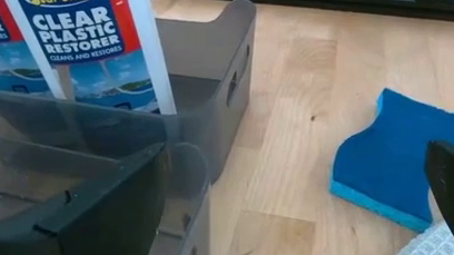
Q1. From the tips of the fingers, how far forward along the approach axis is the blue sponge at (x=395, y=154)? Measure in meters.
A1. 0.120 m

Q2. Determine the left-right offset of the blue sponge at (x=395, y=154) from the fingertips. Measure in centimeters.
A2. 8.1 cm to the right

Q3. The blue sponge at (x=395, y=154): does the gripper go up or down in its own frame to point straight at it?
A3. down

